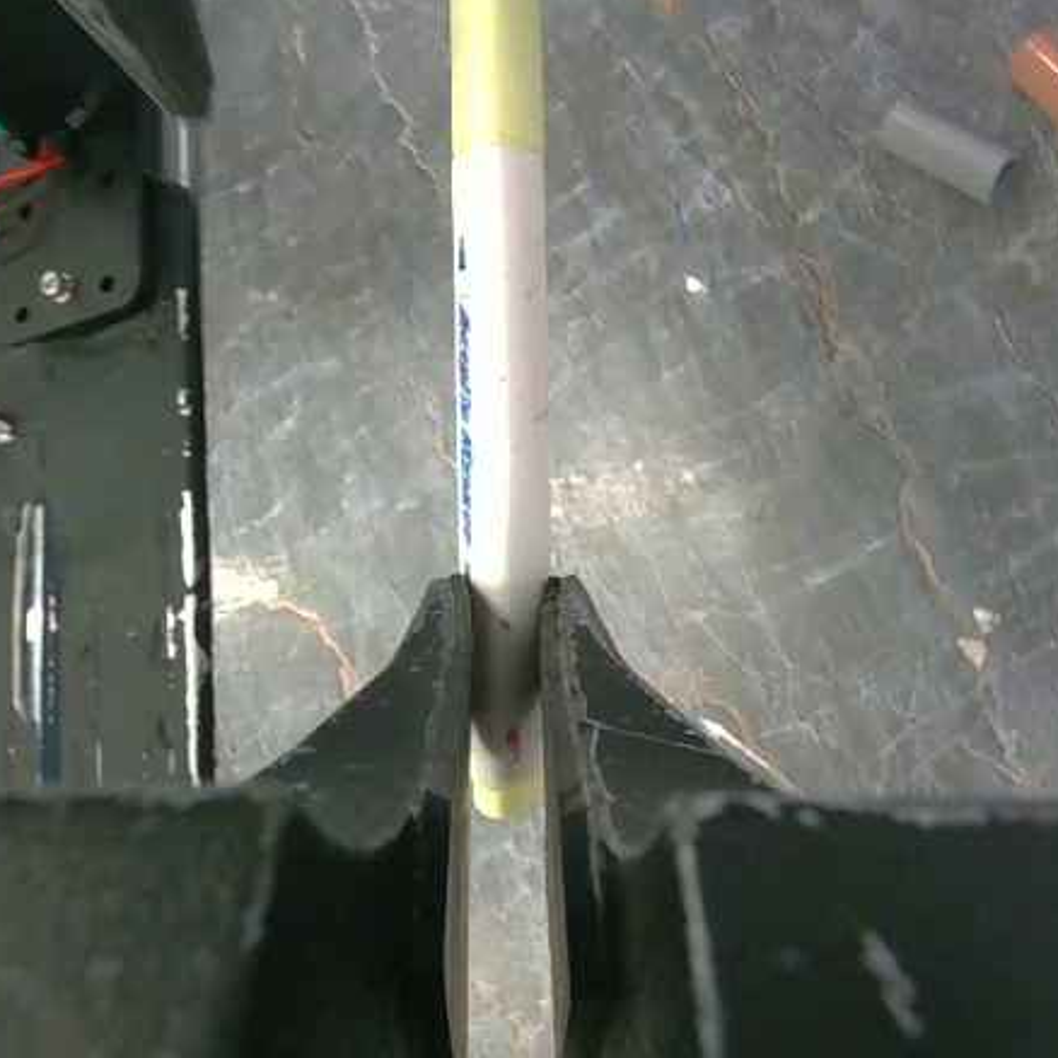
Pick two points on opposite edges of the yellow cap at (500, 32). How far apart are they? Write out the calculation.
Physical size ≈ 1.2 cm
Endpoints: (449, 34), (541, 31)
Apparent size = √((541 - 449)² + (34 - 31)²) = 92 px
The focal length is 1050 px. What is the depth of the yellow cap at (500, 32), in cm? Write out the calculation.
Depth = focal length × physical size / apparent size = 1050 × 1.2 / 92 = 13.7 cm
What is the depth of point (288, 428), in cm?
31.5
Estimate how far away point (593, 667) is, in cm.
10.6
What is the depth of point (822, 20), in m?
0.265
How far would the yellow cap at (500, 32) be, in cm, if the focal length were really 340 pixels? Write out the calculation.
Depth = focal length × physical size / apparent size = 340 × 1.2 / 92 = 4.4 cm
